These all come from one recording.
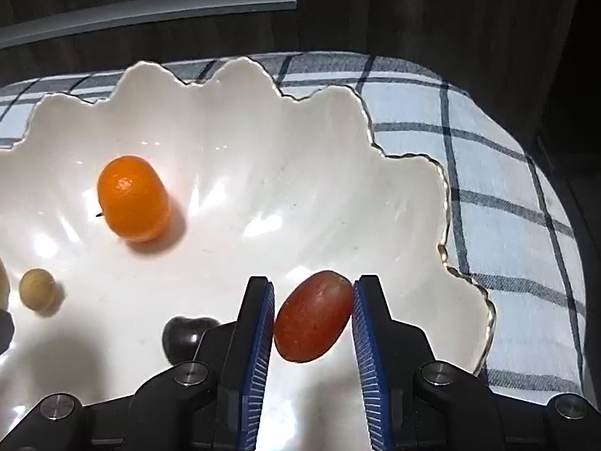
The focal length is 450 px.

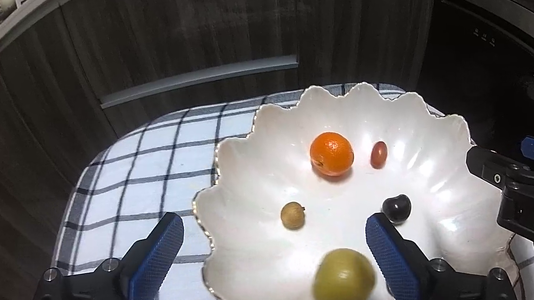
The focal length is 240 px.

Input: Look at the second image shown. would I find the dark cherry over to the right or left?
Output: right
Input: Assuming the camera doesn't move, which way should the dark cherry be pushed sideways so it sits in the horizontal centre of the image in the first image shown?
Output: right
